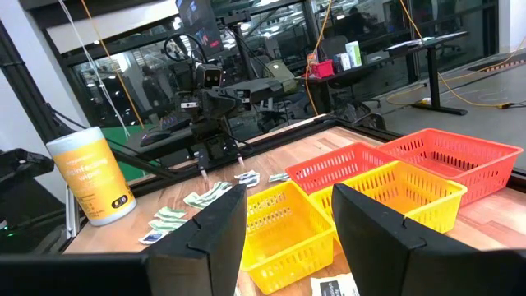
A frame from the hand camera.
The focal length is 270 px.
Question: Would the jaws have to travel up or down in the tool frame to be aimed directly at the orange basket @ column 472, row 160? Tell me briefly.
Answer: The gripper should go down.

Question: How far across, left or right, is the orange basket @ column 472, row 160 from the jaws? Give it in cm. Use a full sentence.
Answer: With respect to the gripper tips, the lateral displacement of the orange basket @ column 472, row 160 is 29.0 centimeters to the right.

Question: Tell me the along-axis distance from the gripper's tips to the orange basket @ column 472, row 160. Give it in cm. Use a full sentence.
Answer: The axial distance from the jaws to the orange basket @ column 472, row 160 is 26.4 centimeters.

